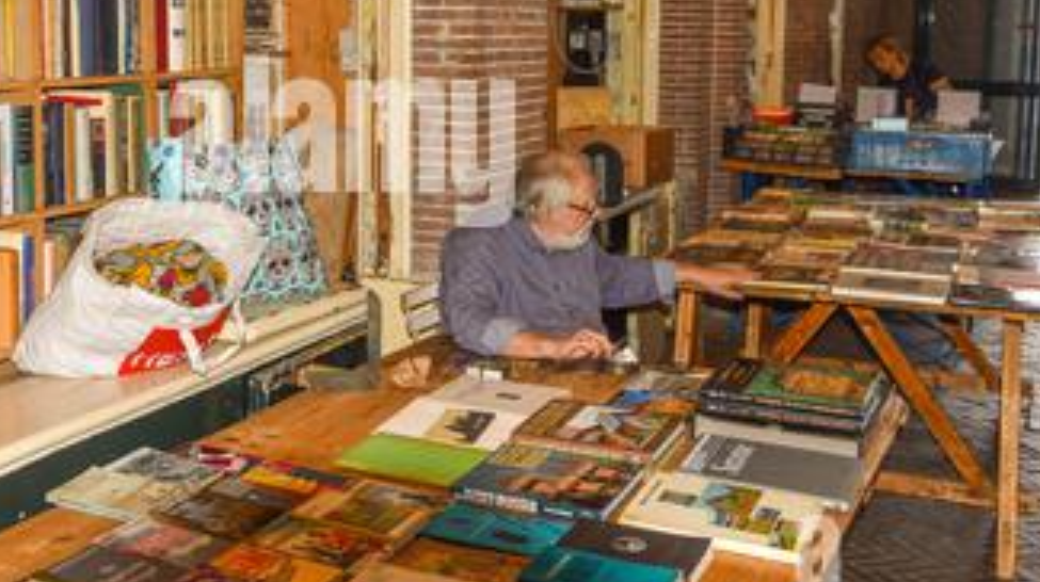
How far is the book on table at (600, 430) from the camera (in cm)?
280.5
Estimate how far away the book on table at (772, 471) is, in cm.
256.9
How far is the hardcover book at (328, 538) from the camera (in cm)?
223.0
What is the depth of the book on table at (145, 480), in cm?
251.6
